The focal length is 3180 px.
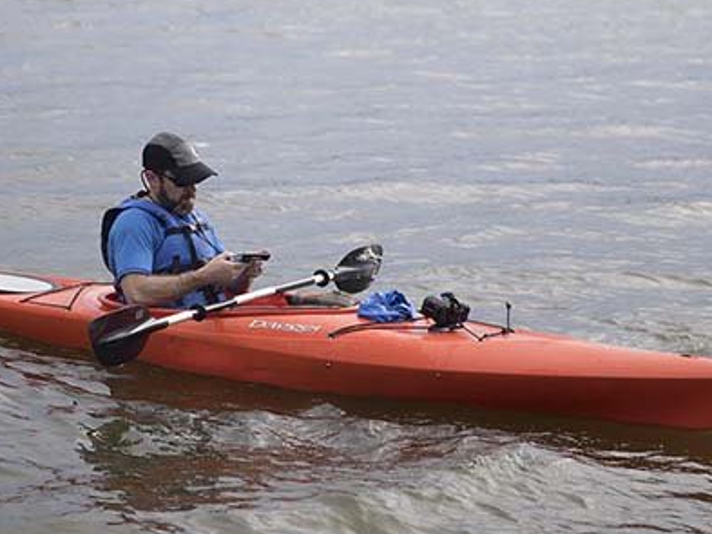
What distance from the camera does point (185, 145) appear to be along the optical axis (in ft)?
51.6

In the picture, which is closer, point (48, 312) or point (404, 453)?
point (404, 453)

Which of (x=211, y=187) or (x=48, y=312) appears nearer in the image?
(x=48, y=312)

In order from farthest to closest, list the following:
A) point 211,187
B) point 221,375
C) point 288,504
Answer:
point 211,187 > point 221,375 > point 288,504

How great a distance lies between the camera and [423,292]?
2073 cm

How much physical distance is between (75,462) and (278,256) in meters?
8.46

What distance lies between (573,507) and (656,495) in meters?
0.43

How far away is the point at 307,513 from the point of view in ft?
42.5

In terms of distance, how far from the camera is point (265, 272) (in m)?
21.6

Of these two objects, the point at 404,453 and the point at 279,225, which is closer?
the point at 404,453

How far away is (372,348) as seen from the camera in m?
15.2

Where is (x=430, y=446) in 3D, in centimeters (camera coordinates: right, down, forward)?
(34, 82, 1450)

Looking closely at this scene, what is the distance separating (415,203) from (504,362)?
456 inches

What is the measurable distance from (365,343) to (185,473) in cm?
171

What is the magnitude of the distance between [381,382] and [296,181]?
12.5m

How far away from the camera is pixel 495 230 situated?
2431 cm

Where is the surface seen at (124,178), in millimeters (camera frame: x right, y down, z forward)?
(-2020, -773, 27722)

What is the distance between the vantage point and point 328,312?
52.1 feet

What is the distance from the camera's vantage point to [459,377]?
14750mm

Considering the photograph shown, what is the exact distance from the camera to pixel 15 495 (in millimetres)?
13411

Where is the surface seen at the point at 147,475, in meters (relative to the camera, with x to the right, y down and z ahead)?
(-0.91, 0.91, 13.86)

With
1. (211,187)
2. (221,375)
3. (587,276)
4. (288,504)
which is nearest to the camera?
(288,504)

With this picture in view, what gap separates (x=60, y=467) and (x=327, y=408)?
69.3 inches
